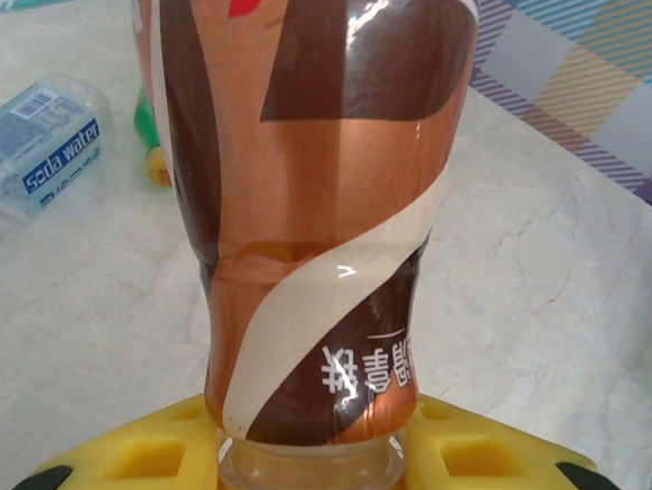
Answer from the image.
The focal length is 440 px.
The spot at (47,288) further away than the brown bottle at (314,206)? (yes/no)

Yes

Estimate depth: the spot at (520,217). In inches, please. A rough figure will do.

Roughly 18 in.

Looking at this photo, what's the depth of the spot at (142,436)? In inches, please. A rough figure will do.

Depth: 3 in.

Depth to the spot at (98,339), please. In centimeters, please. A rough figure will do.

It's about 28 cm away.

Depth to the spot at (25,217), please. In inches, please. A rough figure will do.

That's 12 in.

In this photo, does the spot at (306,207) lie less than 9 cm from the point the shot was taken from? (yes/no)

Yes

